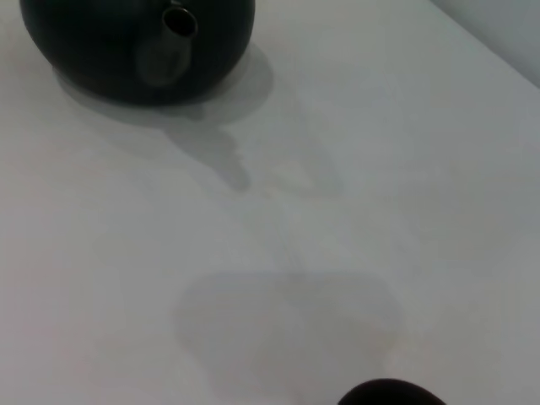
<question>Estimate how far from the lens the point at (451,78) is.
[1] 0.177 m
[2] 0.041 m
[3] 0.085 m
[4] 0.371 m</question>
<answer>4</answer>
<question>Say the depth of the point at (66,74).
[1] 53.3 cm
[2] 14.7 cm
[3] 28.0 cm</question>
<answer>3</answer>
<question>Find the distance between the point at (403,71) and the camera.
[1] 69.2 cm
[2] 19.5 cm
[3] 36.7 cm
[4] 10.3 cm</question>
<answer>3</answer>
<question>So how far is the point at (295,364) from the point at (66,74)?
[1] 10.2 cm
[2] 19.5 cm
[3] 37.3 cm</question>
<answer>2</answer>
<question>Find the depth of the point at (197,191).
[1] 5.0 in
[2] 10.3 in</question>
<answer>2</answer>
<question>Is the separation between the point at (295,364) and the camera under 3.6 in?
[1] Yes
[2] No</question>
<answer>2</answer>
